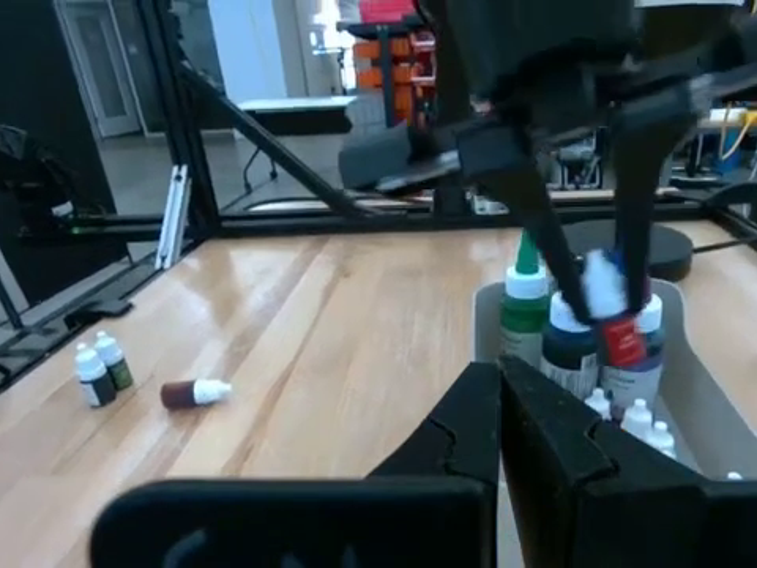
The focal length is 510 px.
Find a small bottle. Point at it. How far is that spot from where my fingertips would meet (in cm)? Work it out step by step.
Where the fingertips would meet: pixel (496, 372), depth: about 10.9 cm
Small bottle: pixel (106, 346), depth: about 38.9 cm
Forward = object depth - fingertip depth = 38.9 - 10.9 = 28.0 cm
Right of the fingertips: about -27.3 cm
Down from the fingertips: about 2.8 cm
Distance = sqrt(forward^2 + right^2 + down^2) = sqrt(28.0^2 + (-27.3)^2 + 2.8^2) = 39.2 cm
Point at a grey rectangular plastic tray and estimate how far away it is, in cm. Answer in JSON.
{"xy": [719, 447], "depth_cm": 27.2}
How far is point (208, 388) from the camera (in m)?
0.375
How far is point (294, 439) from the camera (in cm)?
34.1
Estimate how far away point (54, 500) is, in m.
0.300
